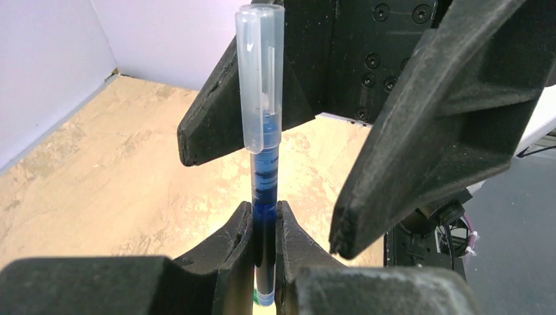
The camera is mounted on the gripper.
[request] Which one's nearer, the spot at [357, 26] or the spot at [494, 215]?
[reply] The spot at [357, 26]
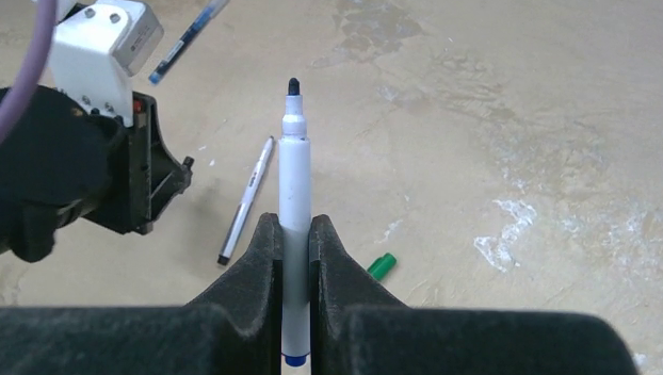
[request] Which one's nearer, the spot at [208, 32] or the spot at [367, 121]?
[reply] The spot at [367, 121]
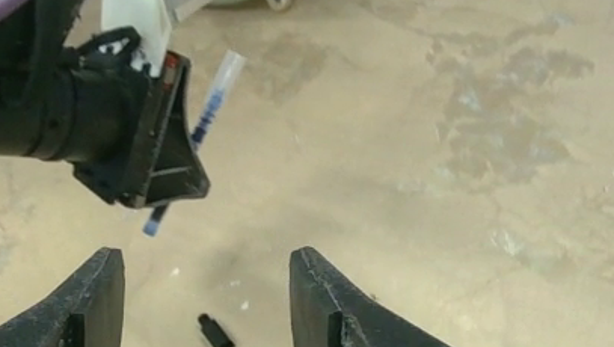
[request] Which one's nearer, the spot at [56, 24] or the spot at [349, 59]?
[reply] The spot at [56, 24]
